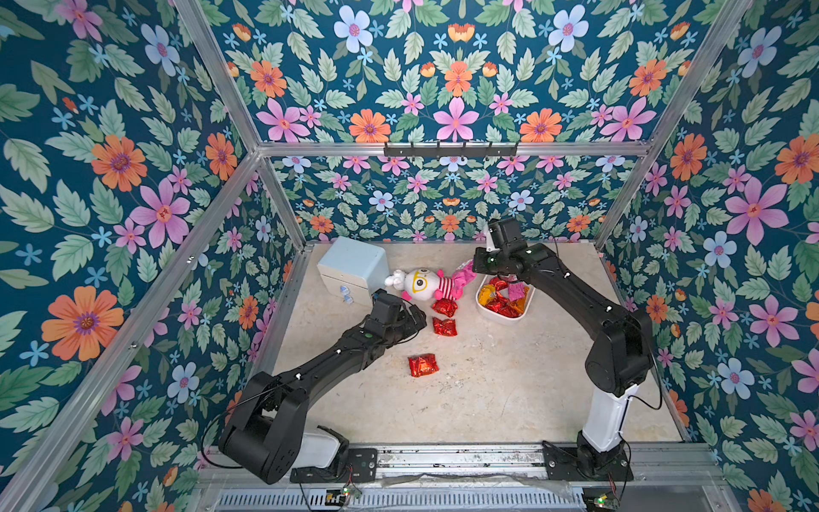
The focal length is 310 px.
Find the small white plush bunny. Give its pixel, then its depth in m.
(396, 279), 1.056 m
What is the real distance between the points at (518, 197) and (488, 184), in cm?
12.4
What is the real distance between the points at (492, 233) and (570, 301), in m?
0.242
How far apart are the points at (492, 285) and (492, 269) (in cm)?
27.9
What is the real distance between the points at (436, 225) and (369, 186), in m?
0.291
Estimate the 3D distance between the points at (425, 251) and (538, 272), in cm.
64.3
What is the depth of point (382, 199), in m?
1.113
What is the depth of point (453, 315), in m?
1.003
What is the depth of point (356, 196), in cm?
110.1
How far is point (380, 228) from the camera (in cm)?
121.7
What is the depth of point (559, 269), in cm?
60.6
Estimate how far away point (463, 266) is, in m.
0.911
